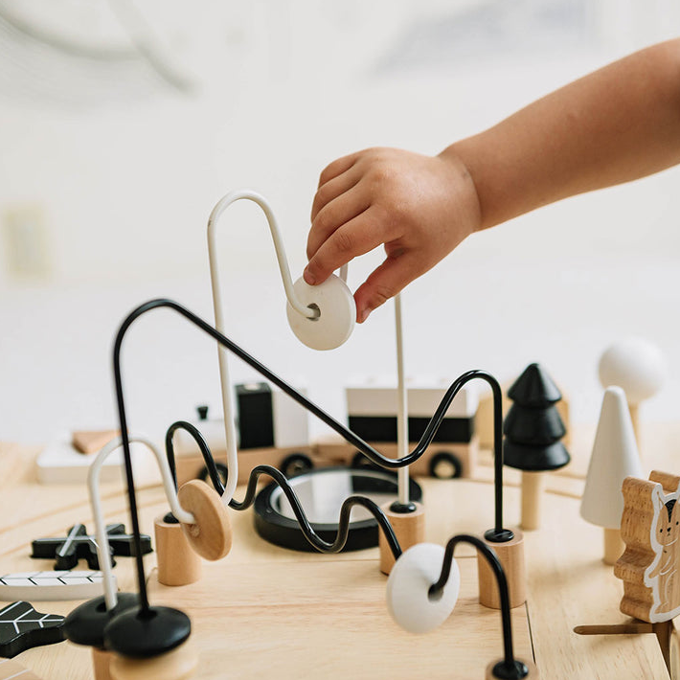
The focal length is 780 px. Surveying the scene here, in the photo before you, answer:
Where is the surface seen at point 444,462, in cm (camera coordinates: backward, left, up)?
(-66, -9, -10)

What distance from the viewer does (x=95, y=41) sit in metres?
1.55

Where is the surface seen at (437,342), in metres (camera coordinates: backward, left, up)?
(-1.49, -0.18, 0.00)

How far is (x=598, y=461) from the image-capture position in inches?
19.2

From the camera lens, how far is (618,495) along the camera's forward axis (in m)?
0.48

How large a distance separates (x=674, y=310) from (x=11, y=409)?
4.26 feet

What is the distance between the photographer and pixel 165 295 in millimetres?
1583

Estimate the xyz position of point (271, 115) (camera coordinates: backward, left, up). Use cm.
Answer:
(-155, 14, 44)

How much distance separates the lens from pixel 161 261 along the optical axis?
1639mm

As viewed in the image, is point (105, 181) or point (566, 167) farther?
point (105, 181)

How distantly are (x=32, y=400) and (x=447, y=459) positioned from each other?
106 cm

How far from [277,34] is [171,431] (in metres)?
1.30

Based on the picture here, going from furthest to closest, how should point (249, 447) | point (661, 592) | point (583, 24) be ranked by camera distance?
point (583, 24) → point (249, 447) → point (661, 592)

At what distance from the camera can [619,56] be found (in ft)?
4.91

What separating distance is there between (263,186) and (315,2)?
1.21ft

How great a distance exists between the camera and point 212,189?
1.59 meters

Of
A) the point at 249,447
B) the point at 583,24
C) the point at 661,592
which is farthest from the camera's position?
the point at 583,24

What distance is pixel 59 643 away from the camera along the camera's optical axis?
0.44m

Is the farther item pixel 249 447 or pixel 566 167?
pixel 249 447

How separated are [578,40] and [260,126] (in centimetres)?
64

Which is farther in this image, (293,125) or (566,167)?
(293,125)

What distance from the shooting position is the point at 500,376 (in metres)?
1.15

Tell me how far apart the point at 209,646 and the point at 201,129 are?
4.35 feet
